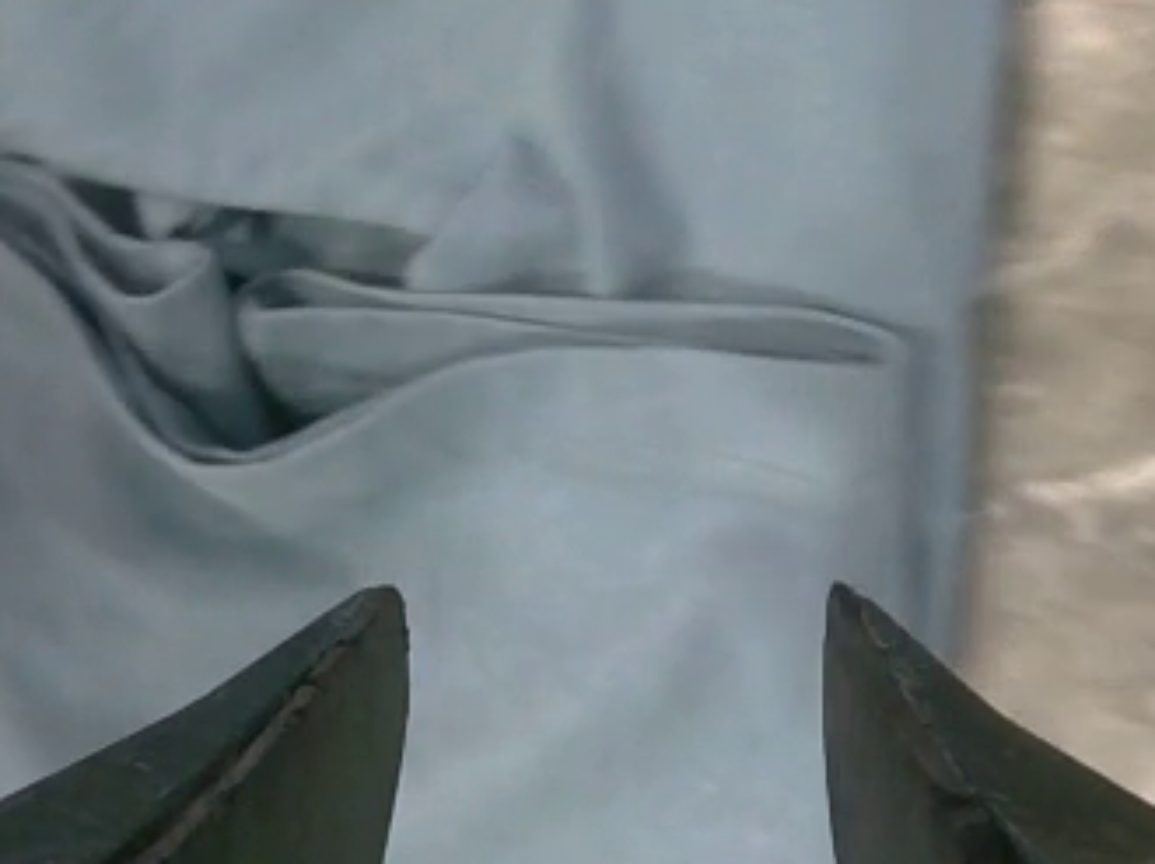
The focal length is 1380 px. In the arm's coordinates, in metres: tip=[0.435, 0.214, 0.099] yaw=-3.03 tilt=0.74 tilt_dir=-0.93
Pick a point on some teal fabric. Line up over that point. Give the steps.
Teal fabric: at (393, 75)
Where the gripper would land: (847, 451)
Offset right in the image ≈ -0.083 m
Offset up in the image ≈ 0.060 m
Image right, in the arm's axes = (cos(yaw), sin(yaw)) = (cos(-3.03), sin(-3.03)) = (-0.994, -0.111)
Image up, in the arm's axes = (-sin(yaw), cos(yaw)) = (0.111, -0.994)
Move = offset right * image right + offset up * image up = -0.083 * (-0.994, -0.111) + 0.060 * (0.111, -0.994) = (0.089, -0.050) m
Goal = tip + move = (0.435, 0.214) + (0.089, -0.050) = (0.524, 0.164) m
Length of the move = sqrt(0.089^2 + (-0.050)^2) = 0.102 m
Lined up before the move (within 0.02 m)? 0.102 >= 0.02, so no
